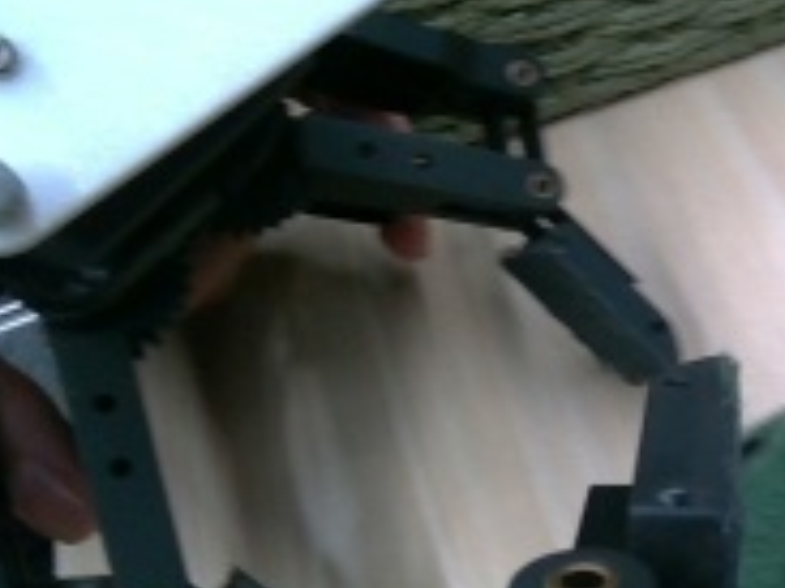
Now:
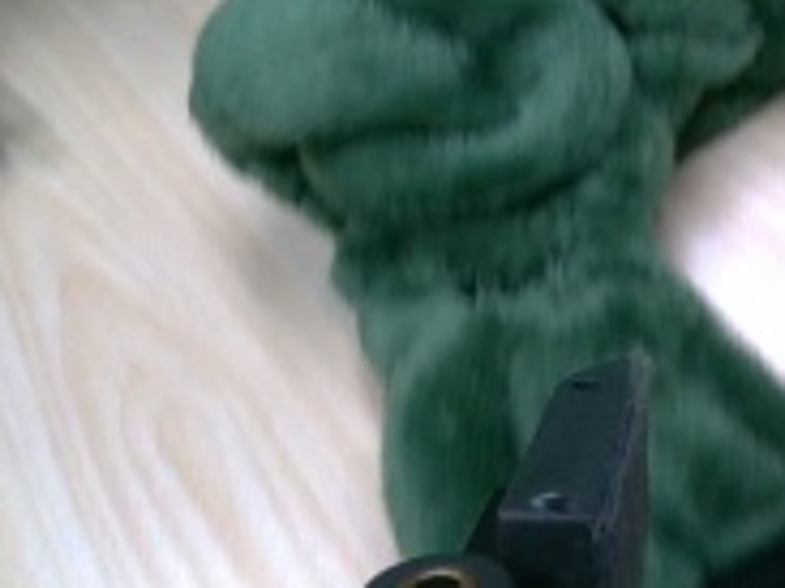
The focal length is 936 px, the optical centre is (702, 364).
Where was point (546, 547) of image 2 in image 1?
on the gripper
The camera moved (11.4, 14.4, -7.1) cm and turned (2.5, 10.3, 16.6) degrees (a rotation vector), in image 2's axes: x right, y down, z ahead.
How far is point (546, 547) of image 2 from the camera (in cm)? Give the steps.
In image 1: it moves with the camera, so can't triangulate
Depth ≈ 7.1 cm
